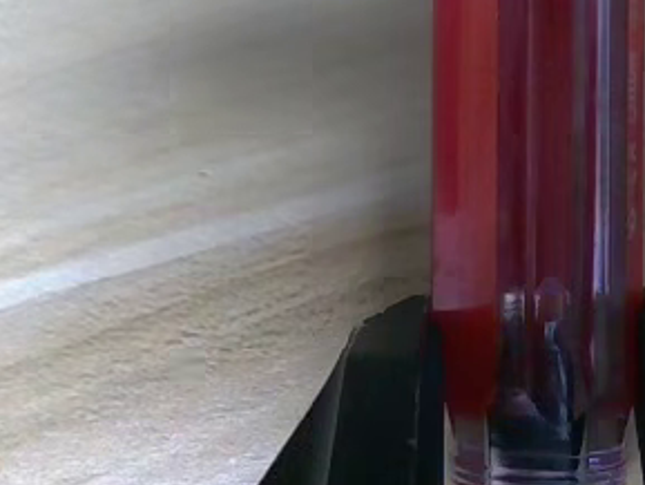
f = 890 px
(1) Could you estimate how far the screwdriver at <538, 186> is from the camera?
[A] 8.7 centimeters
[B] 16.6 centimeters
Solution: [A] 8.7 centimeters
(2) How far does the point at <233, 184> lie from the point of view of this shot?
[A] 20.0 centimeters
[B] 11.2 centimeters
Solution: [B] 11.2 centimeters
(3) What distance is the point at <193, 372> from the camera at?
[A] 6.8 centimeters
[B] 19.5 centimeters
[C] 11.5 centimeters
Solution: [C] 11.5 centimeters
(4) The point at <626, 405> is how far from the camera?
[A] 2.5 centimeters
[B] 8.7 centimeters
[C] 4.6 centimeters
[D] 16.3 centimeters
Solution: [B] 8.7 centimeters
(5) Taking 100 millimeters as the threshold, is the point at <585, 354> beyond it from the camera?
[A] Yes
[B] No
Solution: [B] No
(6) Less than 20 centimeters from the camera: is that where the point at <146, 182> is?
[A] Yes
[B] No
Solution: [A] Yes
